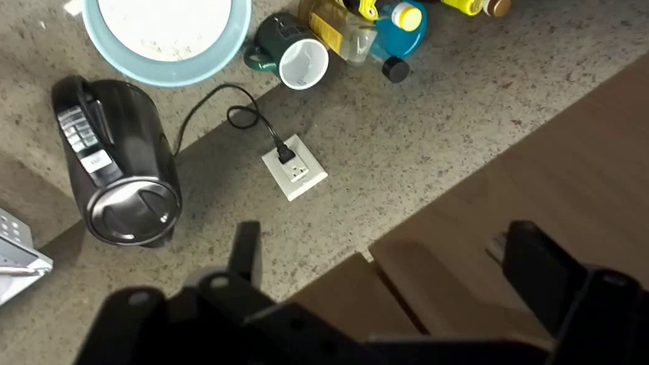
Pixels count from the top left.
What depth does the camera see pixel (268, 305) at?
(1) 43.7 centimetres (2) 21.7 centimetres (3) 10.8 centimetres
(3)
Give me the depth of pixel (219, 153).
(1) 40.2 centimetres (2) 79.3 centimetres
(2)
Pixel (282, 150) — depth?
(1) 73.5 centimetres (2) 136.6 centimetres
(1)
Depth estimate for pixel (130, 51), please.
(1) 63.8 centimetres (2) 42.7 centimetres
(1)
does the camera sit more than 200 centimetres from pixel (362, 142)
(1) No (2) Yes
(1)
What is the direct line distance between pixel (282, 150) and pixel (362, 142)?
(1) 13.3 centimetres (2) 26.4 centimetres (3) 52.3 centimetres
(1)
